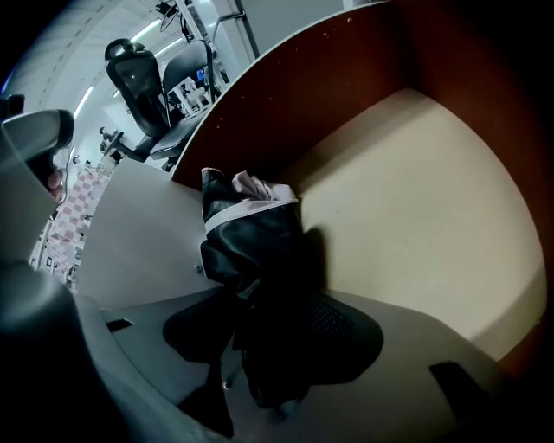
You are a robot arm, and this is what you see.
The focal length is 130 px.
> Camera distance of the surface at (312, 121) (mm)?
108 mm
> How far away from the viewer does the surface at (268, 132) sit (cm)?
11.0 cm
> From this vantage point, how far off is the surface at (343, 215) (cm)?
10.4 cm
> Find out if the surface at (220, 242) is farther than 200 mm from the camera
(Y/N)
N
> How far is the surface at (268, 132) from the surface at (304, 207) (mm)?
80 mm
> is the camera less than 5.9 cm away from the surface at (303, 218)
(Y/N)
N
